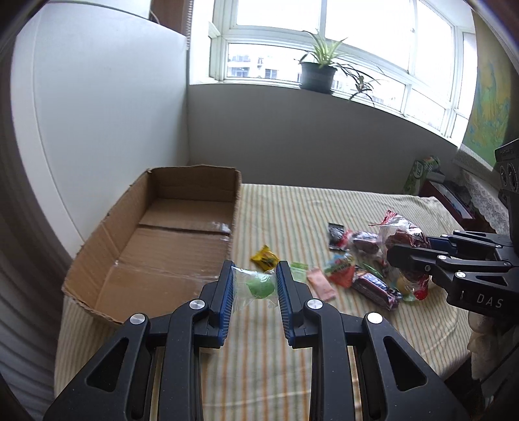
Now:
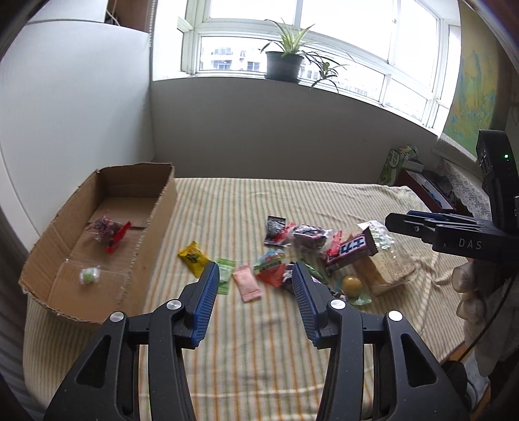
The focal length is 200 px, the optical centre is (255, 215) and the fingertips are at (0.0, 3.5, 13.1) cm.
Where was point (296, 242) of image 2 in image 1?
[356, 247]
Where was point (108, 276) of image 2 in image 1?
[171, 281]
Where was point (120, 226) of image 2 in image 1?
[180, 228]
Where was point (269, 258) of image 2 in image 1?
[339, 261]
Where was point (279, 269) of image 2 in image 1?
[349, 271]
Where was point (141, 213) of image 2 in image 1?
[202, 217]
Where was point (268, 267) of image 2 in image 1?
[339, 269]
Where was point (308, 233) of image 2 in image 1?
[368, 239]
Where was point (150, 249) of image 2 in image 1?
[219, 253]
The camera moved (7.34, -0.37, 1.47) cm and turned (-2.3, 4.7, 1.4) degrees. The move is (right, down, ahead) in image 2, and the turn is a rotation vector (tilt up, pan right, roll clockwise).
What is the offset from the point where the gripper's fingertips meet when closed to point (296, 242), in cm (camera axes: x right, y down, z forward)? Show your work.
Match in image 1: (356, 247)
Lens distortion: too large to triangulate
Estimated depth ≈ 26.6 cm
Right of the camera = (x - centre x) * depth / focal length = (296 - 255) * 26.6 / 200 = 5.5 cm
Down from the camera = (y - centre y) * depth / focal length = (242 - 215) * 26.6 / 200 = 3.6 cm
Offset = (right, down, depth) - fingertips = (5.5, 3.6, 26.6) - (0.0, 3.5, 13.1) = (5.5, 0.1, 13.5) cm
If I closed now, would that point be between the fingertips? no
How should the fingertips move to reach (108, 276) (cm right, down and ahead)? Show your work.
Match in image 1: (171, 281)
Lens distortion: too large to triangulate
Estimated depth ≈ 18.7 cm
Right of the camera ≈ -18.0 cm
Down from the camera ≈ 7.5 cm
Offset = (right, down, depth) - fingertips = (-18.0, 7.5, 18.7) - (0.0, 3.5, 13.1) = (-18.0, 4.0, 5.6) cm
If I closed now, would that point be between the fingertips? no
